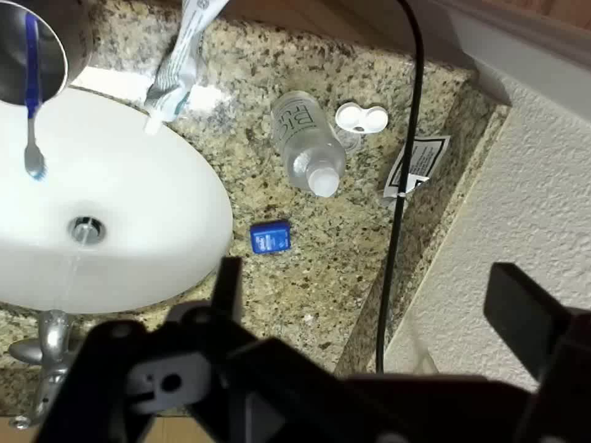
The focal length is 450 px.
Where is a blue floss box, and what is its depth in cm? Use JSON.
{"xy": [269, 234], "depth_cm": 58.7}
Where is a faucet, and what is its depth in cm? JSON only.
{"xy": [56, 355], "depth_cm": 59.8}
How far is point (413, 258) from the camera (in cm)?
59.2
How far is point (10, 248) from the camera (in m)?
0.574
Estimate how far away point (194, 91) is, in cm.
48.2
